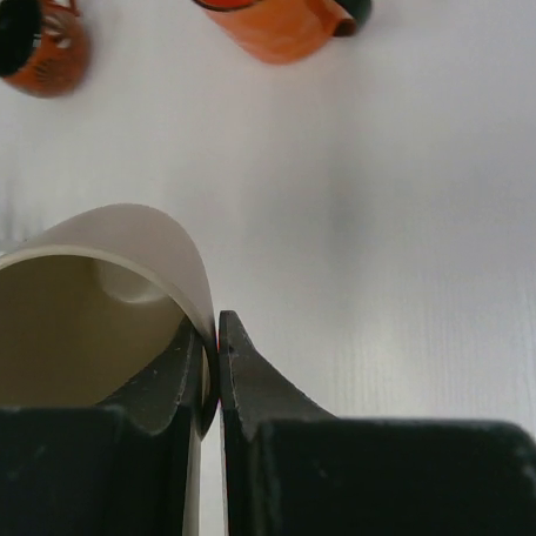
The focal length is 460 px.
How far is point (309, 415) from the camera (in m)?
0.07
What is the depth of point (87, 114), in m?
0.41
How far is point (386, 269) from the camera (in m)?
0.29
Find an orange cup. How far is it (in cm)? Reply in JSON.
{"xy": [280, 15], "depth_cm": 26.4}
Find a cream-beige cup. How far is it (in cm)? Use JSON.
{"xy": [74, 312], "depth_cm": 18.5}
